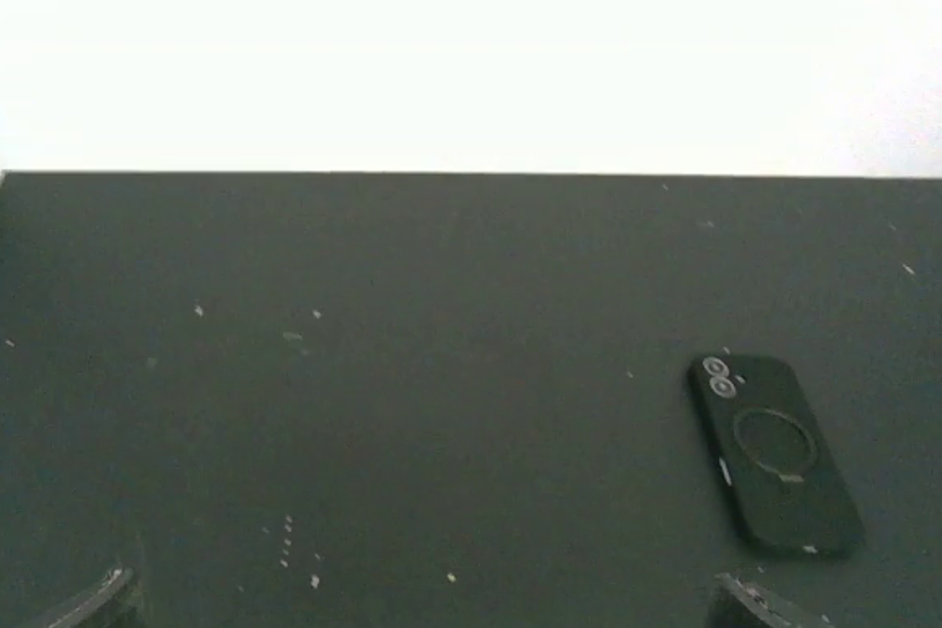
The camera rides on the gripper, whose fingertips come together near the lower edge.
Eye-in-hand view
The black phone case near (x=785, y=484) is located 14.7 inches from the end effector's fingertips.
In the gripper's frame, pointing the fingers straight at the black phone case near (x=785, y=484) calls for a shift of 8.7 inches to the right and 5.9 inches down.
